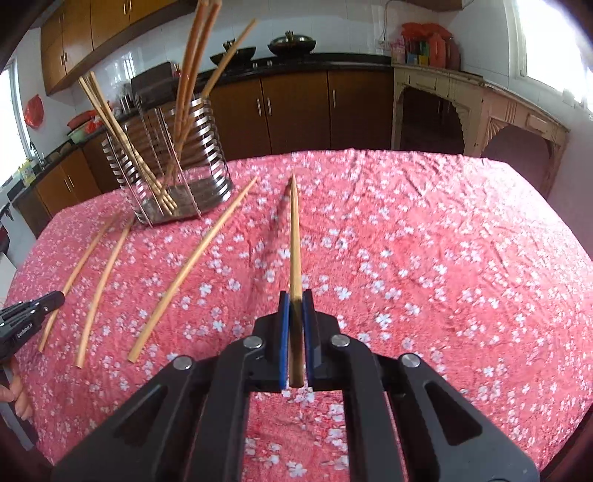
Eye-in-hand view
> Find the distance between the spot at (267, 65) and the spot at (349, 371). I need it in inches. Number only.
60.6
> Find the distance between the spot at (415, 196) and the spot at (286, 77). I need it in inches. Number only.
46.0
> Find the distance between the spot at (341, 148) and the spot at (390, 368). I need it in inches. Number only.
58.3
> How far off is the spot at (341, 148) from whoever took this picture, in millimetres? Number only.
1370
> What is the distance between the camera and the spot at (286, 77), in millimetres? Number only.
1025
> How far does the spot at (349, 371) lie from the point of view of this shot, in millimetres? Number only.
63
